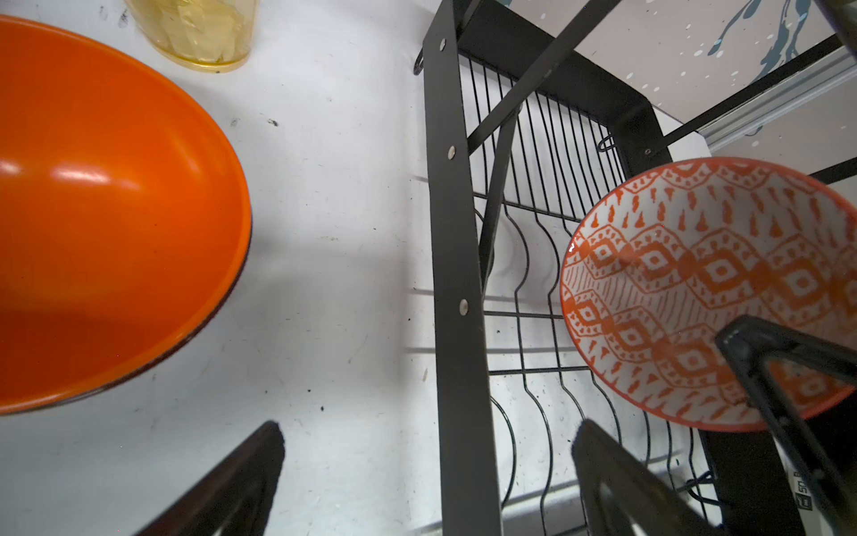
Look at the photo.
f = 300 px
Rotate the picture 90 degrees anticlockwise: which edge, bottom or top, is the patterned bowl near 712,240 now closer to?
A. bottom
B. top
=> B
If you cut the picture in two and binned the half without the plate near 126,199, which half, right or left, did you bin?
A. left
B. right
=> B
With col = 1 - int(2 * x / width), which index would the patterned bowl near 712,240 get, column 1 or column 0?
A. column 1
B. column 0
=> B
